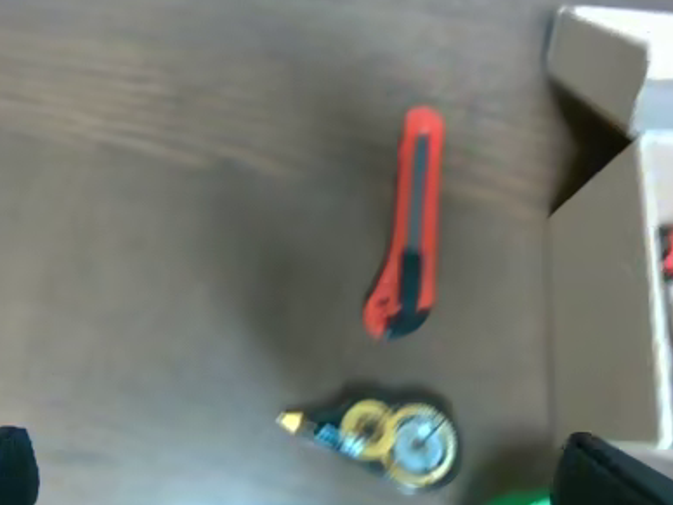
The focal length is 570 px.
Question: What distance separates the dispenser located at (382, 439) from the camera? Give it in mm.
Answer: 314

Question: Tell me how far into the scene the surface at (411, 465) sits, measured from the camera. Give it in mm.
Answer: 313

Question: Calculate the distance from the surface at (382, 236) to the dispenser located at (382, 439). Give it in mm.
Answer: 127

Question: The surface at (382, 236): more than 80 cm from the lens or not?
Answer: no

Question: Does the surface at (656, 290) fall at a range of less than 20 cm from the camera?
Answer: no

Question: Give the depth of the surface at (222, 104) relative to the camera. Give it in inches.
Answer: 15.8

